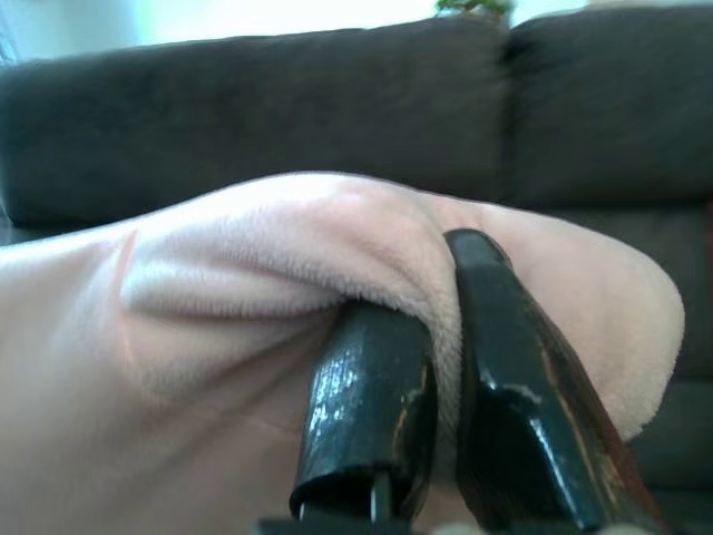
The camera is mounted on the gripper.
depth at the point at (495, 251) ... 3 in
